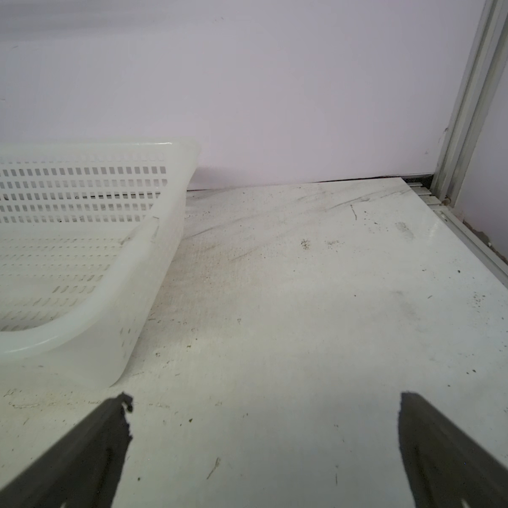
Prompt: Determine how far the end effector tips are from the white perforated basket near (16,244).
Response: Something like 40.7 centimetres.

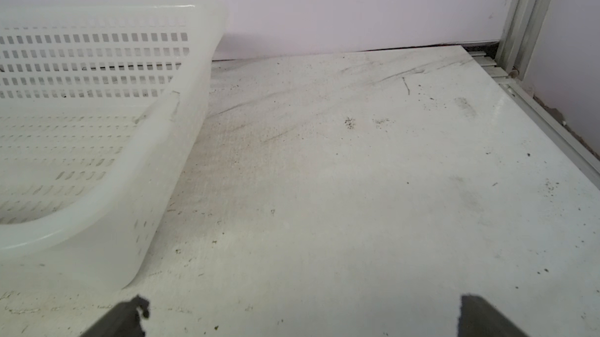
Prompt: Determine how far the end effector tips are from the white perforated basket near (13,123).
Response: Something like 40.7 centimetres.

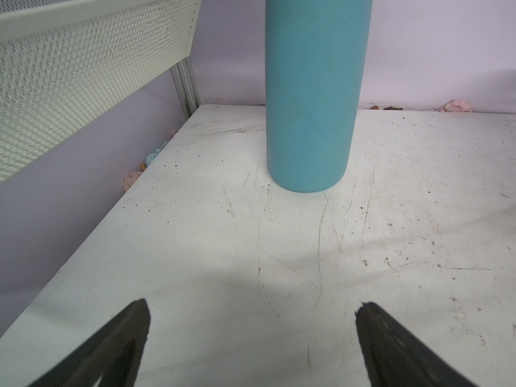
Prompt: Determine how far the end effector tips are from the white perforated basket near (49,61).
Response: Something like 14.4 centimetres.

